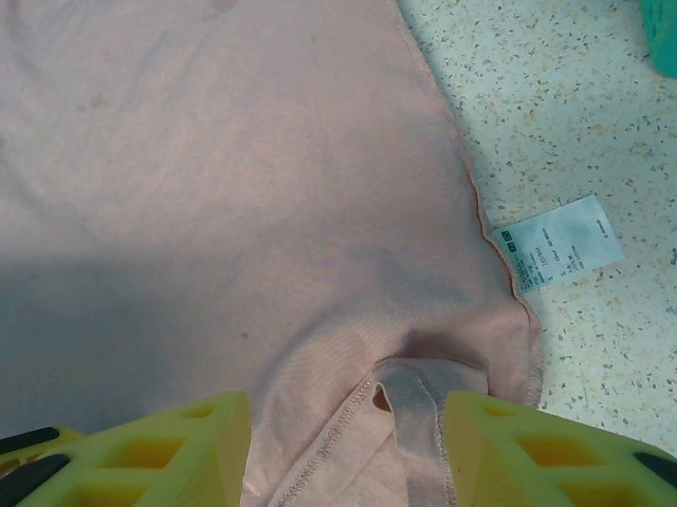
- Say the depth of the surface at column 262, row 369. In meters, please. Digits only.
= 0.23
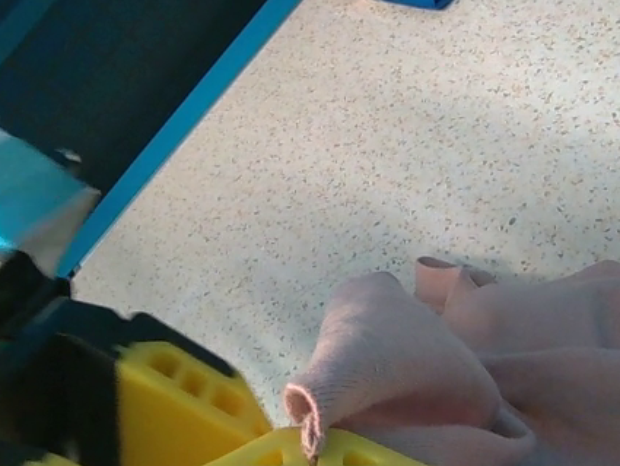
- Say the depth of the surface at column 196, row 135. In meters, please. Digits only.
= 0.62
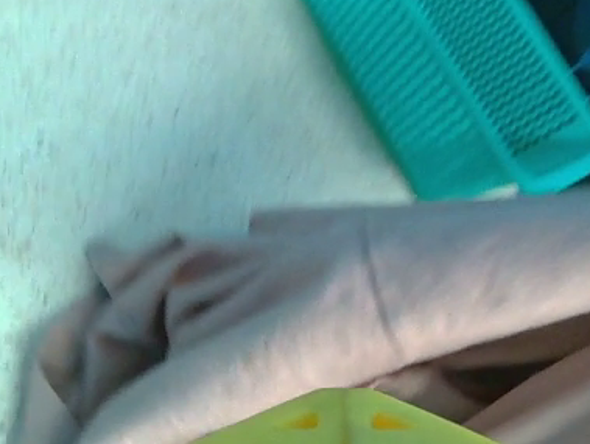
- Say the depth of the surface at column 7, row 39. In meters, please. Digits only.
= 0.35
